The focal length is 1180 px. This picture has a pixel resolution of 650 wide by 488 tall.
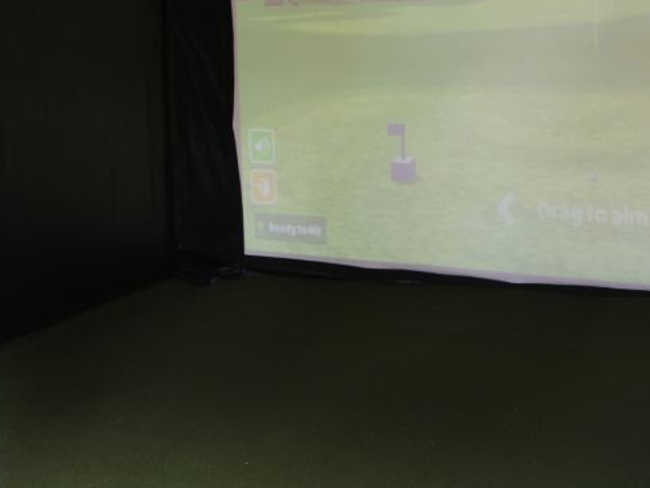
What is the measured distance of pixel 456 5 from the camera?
5.38 meters

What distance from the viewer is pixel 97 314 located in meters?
5.12

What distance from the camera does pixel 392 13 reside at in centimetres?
550

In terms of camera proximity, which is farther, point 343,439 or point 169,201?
point 169,201

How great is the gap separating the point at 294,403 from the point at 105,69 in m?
2.00

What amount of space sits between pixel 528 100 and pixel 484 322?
106cm

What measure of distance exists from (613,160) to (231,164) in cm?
179

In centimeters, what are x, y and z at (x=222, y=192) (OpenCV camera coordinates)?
(-50, -25, 572)

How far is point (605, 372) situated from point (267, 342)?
131 centimetres

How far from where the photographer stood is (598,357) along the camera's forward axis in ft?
14.6

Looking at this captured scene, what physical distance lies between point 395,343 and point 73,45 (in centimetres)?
183

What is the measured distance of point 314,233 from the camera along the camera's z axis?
5.73 m

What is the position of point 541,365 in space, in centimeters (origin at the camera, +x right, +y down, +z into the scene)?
(80, 45, 435)

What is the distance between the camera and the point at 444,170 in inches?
216

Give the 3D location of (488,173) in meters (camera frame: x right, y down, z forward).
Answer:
(0.74, -0.32, 5.41)

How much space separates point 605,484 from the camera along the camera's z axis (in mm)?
3259

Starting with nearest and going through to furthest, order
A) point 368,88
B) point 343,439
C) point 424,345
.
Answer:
1. point 343,439
2. point 424,345
3. point 368,88

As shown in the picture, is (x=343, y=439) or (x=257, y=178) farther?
(x=257, y=178)

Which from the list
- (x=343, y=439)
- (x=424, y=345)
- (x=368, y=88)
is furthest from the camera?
(x=368, y=88)

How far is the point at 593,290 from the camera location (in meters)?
5.28

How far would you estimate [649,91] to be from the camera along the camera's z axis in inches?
200

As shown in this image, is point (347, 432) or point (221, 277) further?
point (221, 277)

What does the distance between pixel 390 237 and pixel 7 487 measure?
2.75 metres
